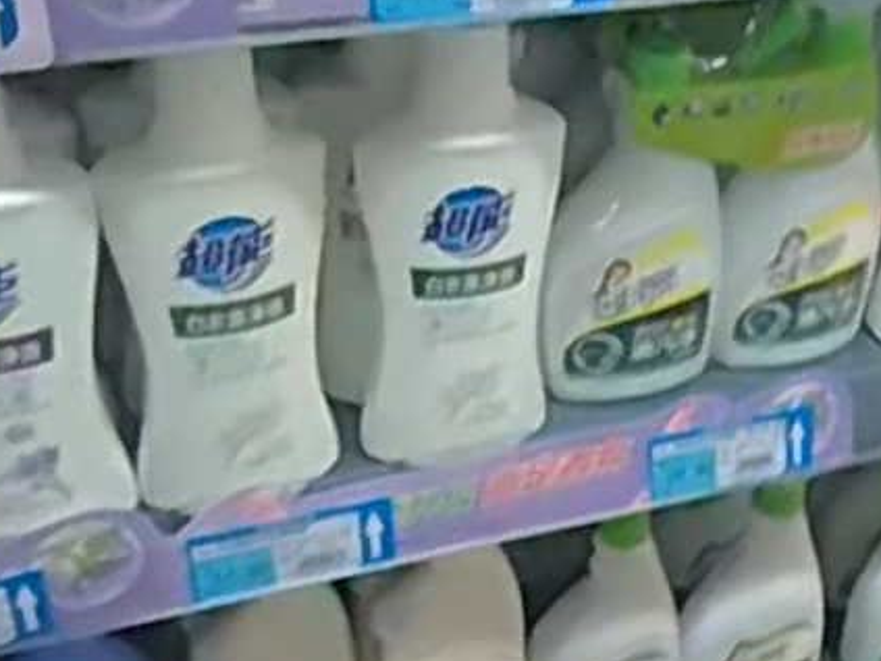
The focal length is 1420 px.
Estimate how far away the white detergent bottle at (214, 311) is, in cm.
64.4
